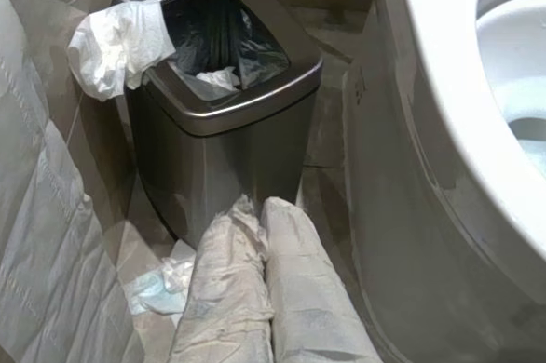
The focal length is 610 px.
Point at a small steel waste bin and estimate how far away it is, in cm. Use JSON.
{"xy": [221, 144], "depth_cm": 64.4}
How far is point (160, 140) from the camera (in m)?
0.691
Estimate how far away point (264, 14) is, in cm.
68.9
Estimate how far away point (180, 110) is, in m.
0.611
